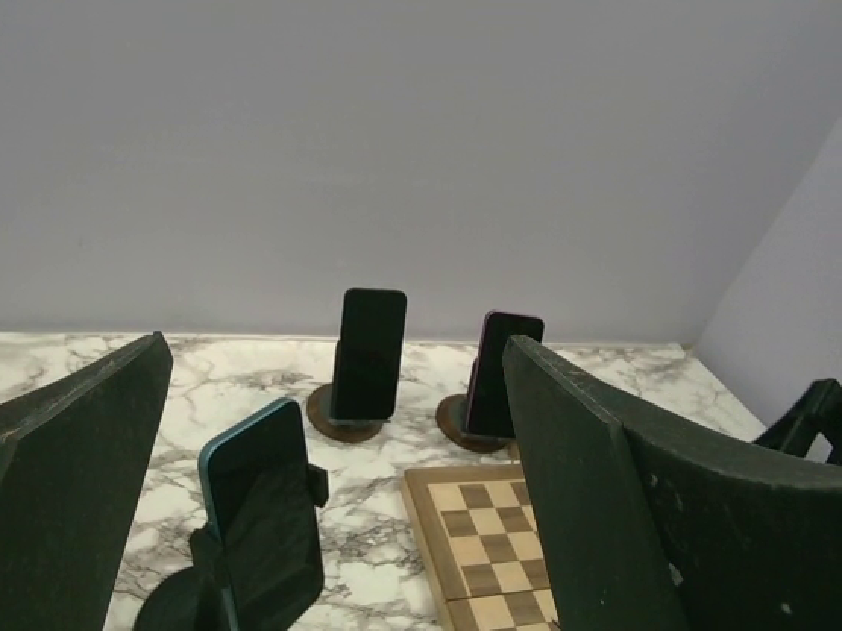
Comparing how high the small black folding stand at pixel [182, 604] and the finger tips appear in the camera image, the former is lower.
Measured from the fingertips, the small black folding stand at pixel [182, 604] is 42.8cm away.
